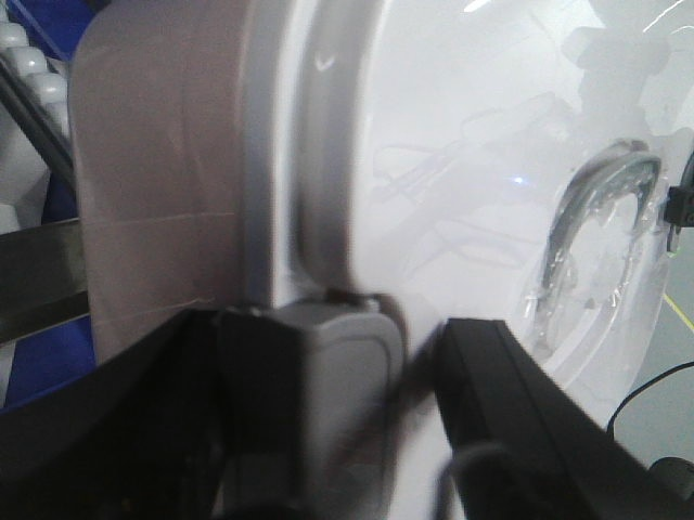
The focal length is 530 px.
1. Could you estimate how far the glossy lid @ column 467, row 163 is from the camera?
111 mm
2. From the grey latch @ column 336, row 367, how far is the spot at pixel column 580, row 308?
144 mm
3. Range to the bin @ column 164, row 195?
96 mm
